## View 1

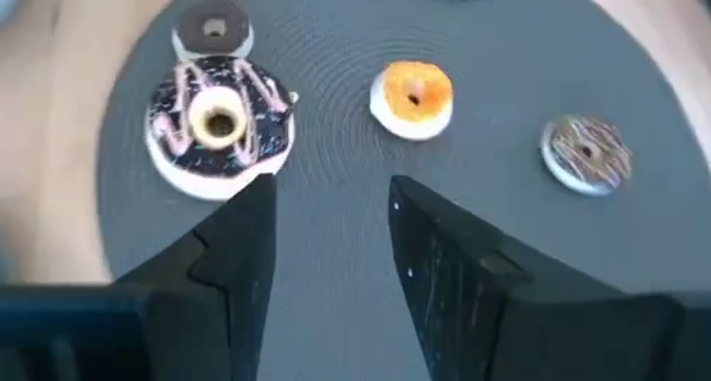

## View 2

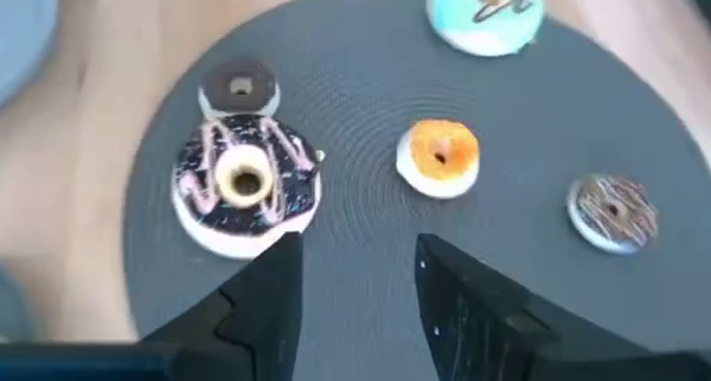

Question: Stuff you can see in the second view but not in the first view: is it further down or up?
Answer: up

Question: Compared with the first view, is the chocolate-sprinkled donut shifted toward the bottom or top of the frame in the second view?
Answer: bottom

